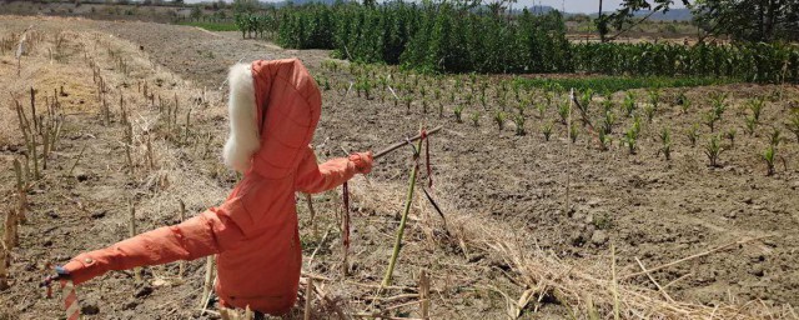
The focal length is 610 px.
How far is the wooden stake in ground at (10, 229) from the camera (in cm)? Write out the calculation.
Edges: (10, 209), (10, 249)
Actual span ≈ 22.3 cm
Span in the image = 249 − 209 = 40 px
Distance from the camera = focal length × actual span ÷ span in the image = 610 × 22.3 ÷ 40 = 340.1 cm
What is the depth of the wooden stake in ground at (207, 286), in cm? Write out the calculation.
Edges: (212, 256), (203, 311)
Actual span ≈ 26.4 cm
Span in the image = √((212 − 203)² + (311 − 256)²) = 56 px
Distance from the camera = focal length × actual span ÷ span in the image = 610 × 26.4 ÷ 56 = 287.6 cm
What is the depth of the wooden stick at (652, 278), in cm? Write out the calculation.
Edges: (634, 257), (672, 302)
Actual span ≈ 29.7 cm
Span in the image = √((672 − 634)² + (302 − 257)²) = 59 px
Distance from the camera = focal length × actual span ÷ span in the image = 610 × 29.7 ÷ 59 = 307.1 cm
